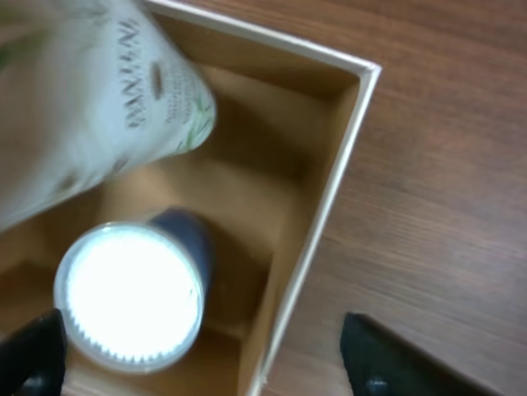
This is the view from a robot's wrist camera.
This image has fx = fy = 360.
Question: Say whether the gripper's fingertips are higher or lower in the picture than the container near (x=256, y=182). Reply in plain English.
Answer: In the picture, the gripper's fingertips appear lower than the container near (x=256, y=182).

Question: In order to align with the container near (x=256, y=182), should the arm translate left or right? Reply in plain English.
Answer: From the hand's current position, the container near (x=256, y=182) is to the right.

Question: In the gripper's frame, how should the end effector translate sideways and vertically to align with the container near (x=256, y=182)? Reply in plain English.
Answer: Aligning the claw with the container near (x=256, y=182) in the end effector's frame takes 2.9 centimetres right and 2.2 centimetres down.

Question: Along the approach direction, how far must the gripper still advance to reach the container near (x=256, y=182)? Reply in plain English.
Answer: The forward offset of the container near (x=256, y=182) from the gripper's fingertips along the tool axis is 15.9 centimetres.

